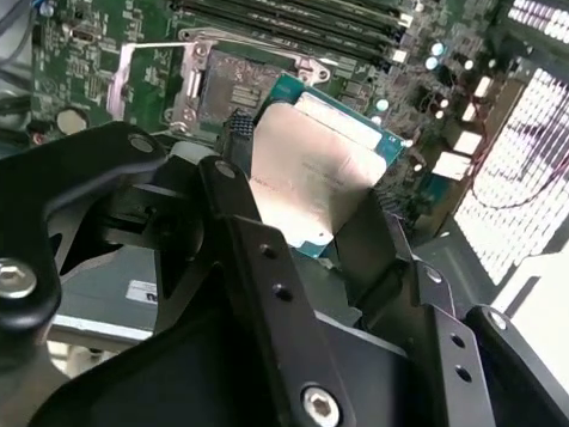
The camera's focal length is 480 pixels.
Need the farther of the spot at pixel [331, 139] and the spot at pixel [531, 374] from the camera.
The spot at pixel [331, 139].
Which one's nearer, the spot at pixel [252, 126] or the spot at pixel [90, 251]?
The spot at pixel [90, 251].
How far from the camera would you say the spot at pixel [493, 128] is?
0.316 m.
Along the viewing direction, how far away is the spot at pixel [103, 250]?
0.100 m.
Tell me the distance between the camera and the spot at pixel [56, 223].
0.080 m.
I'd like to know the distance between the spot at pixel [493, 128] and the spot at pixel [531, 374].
0.251 m.
